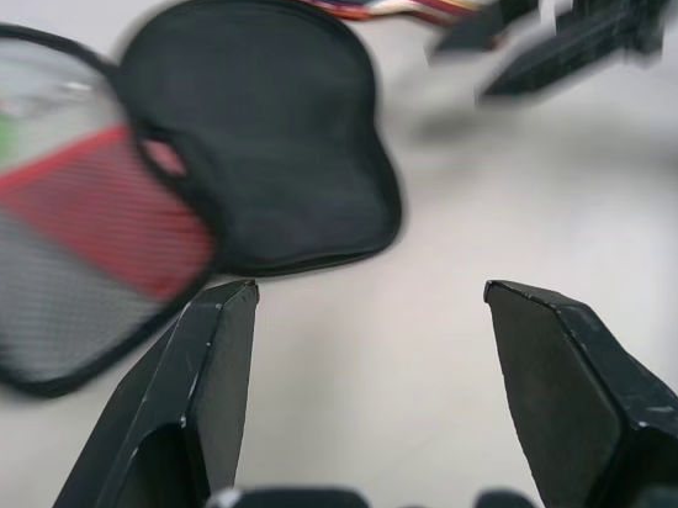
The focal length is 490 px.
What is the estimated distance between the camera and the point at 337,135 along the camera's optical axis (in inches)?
11.47

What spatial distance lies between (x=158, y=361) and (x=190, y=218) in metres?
0.178

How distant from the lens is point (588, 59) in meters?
0.234

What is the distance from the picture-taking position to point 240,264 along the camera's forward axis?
22.6 cm

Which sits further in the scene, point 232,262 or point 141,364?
point 232,262

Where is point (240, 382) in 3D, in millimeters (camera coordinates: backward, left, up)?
(-83, 17, -22)

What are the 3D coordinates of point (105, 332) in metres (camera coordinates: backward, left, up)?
(-0.197, 0.095, -0.032)

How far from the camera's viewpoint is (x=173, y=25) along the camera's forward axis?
13.16 inches

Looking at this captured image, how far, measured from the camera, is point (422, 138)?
30.8cm

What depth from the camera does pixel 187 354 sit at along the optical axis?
6.8 cm

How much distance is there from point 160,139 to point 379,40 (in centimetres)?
19.3

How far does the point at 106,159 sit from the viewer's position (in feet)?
0.816

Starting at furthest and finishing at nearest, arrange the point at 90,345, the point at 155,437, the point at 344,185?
the point at 344,185 → the point at 90,345 → the point at 155,437

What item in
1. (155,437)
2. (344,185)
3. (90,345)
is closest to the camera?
(155,437)

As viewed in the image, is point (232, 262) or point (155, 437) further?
point (232, 262)

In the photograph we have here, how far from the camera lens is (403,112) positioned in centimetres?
32.0

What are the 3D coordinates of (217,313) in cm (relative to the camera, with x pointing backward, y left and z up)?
(-7.6, 1.9, -0.9)

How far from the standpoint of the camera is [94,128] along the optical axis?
26.3cm

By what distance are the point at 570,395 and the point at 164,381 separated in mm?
57

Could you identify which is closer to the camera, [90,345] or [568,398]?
[568,398]

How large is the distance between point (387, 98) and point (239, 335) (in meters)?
0.275

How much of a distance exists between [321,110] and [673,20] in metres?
0.189
